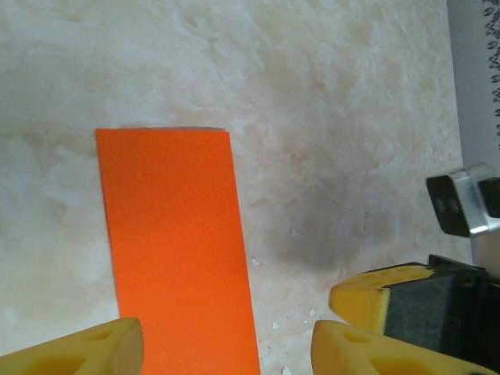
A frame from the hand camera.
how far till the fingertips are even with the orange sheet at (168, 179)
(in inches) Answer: 5.7 in
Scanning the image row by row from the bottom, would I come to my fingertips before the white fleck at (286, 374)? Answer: no
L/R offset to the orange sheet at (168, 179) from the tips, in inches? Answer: 1.5 in left
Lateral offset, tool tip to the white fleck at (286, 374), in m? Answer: 0.049 m right
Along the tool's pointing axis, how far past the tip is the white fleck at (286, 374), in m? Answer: 0.126 m
